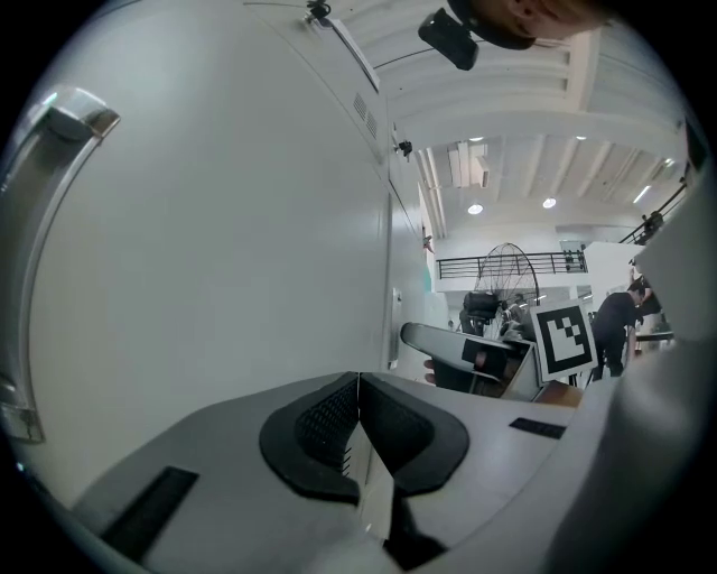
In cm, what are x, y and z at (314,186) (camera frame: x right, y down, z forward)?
(-3.0, -6.8, 10.2)

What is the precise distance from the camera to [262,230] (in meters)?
0.072

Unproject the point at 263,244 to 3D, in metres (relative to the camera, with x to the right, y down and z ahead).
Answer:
(-0.045, -0.020, 0.073)

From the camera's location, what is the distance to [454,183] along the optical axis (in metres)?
4.065

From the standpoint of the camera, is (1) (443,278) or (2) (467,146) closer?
(2) (467,146)

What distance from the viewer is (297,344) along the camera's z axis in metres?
0.089

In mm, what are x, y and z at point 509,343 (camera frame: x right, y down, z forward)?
(131, 49, 115)

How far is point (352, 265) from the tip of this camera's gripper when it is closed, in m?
0.080

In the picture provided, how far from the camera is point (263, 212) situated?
0.072 metres

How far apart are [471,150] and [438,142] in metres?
3.612

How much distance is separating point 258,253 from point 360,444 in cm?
18.7

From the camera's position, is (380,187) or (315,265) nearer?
(315,265)

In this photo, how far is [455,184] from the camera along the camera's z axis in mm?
4092

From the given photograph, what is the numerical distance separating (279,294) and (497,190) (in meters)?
6.318

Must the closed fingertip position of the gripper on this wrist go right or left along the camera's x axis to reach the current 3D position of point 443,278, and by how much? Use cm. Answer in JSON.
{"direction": "right", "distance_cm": 282.8}

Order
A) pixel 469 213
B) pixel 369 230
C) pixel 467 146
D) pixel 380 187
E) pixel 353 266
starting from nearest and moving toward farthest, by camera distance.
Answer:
pixel 353 266
pixel 369 230
pixel 380 187
pixel 467 146
pixel 469 213

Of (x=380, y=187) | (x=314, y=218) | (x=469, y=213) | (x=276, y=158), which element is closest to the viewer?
(x=276, y=158)

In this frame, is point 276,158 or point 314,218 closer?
point 276,158

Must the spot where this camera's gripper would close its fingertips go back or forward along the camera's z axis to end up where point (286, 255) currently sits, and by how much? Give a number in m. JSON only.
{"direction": "back", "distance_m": 0.026}

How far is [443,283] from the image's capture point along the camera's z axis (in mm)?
5365

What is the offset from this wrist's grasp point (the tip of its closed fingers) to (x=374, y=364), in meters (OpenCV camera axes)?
(0.009, 0.031, 0.063)

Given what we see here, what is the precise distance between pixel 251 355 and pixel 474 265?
6307 mm

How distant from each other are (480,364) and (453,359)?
2.5 centimetres

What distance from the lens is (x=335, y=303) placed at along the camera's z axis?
12.0 centimetres

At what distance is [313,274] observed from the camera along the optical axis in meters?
0.102

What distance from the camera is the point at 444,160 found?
349.6 centimetres

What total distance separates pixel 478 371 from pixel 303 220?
0.182m
